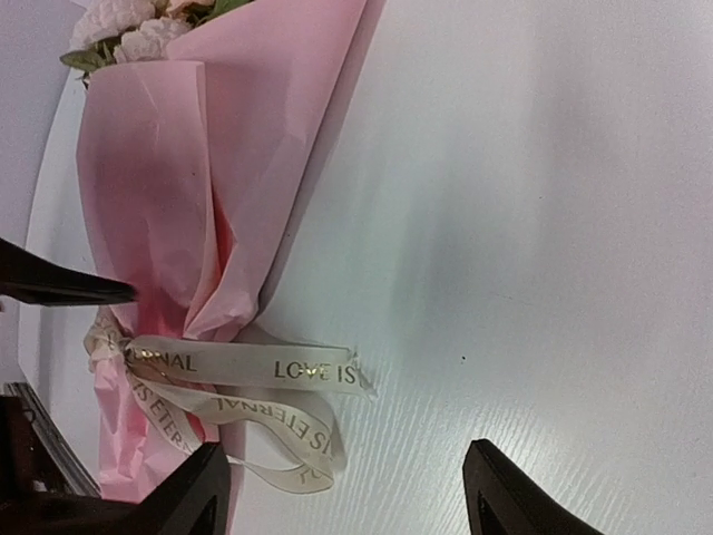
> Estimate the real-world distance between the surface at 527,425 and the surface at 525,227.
Roughly 3.6 inches.
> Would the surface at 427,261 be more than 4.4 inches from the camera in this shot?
Yes.
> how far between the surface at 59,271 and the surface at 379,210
Roughly 6.1 inches.
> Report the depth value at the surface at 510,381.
Roughly 6.3 inches.
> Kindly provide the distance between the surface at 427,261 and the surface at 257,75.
Roughly 5.1 inches.
